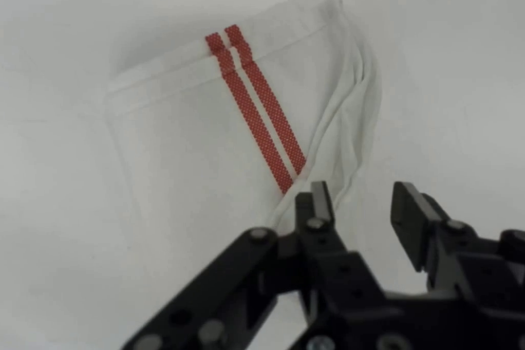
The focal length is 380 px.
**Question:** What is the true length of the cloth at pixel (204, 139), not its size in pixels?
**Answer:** around 7.2 inches

